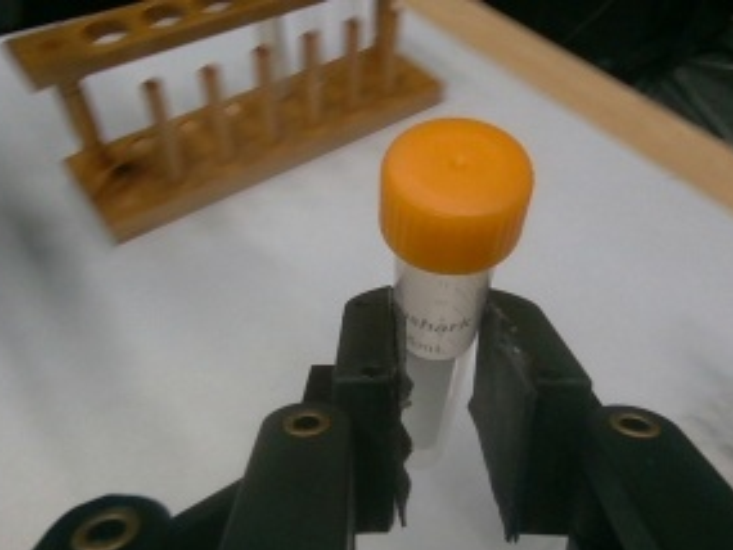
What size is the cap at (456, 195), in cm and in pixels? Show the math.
Actual size ~ 2.1 cm
Opposite edges: (456, 119), (456, 273)
Size in pixels = 273 - 119 = 154 px
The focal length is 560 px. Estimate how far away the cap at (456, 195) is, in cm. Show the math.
Depth = focal length * actual size / size in pixels = 560 * 2.1 / 154 = 7.6 cm
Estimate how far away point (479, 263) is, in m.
0.078
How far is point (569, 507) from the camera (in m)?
0.080
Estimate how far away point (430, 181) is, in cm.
7.3
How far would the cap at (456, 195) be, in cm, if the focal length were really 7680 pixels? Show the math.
Depth = focal length * actual size / size in pixels = 7680 * 2.1 / 154 = 104.7 cm
